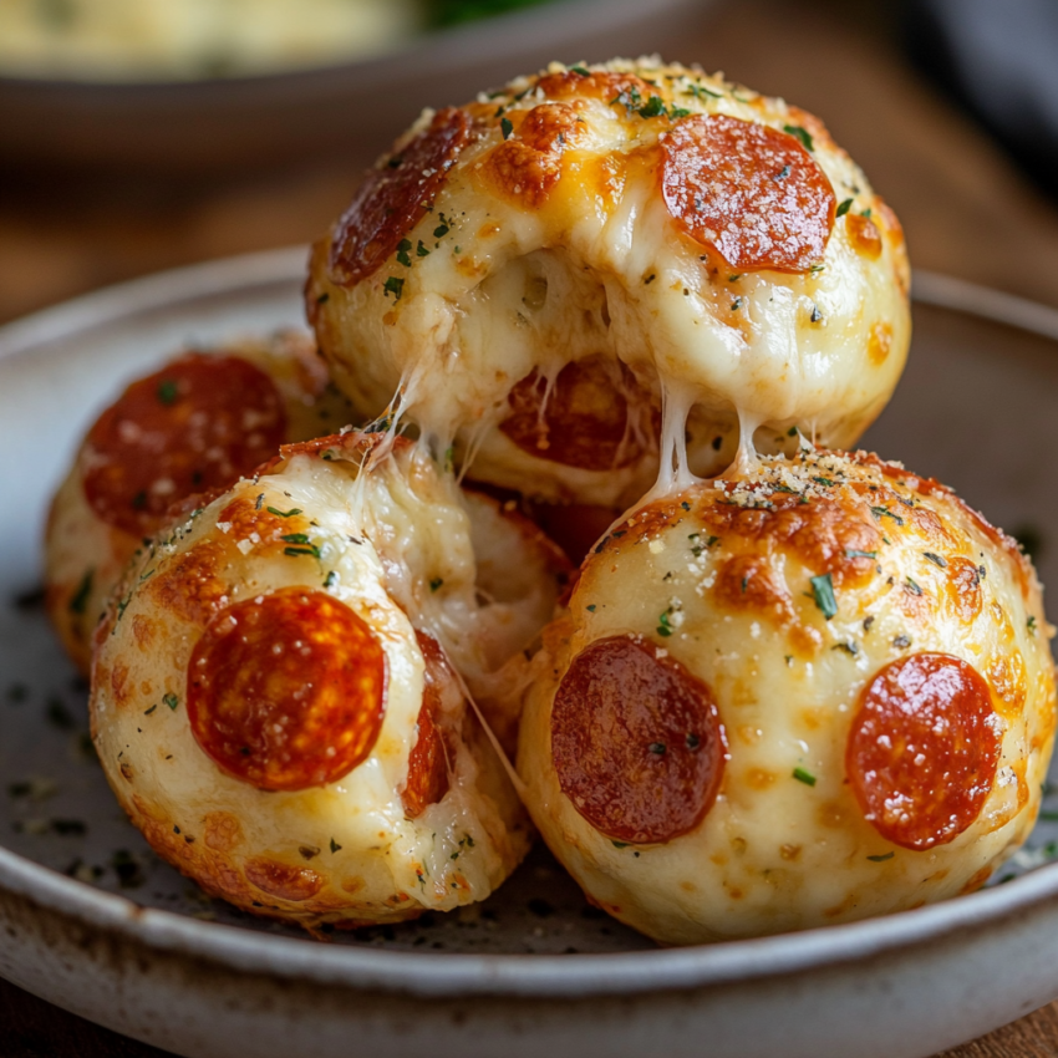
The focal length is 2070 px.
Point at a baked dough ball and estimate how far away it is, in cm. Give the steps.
Pixel: (615, 279)
Edge pixels: (306, 289), (904, 274)
Size in pixels = √((904 − 306)² + (289 − 274)²) = 598 px
True size ≈ 6.6 cm
Distance from the camera = focal length × true size ÷ size in pixels = 2070 × 6.6 ÷ 598 = 22.8 cm
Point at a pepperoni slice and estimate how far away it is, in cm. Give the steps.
Pixel: (636, 741)
Edge pixels: (601, 641), (669, 838)
Size in pixels = √((669 − 601)² + (838 − 641)²) = 208 px
True size ≈ 2.1 cm
Distance from the camera = focal length × true size ÷ size in pixels = 2070 × 2.1 ÷ 208 = 20.9 cm
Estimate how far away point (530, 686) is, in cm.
23.0
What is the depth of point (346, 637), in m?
0.21
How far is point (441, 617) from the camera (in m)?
0.23
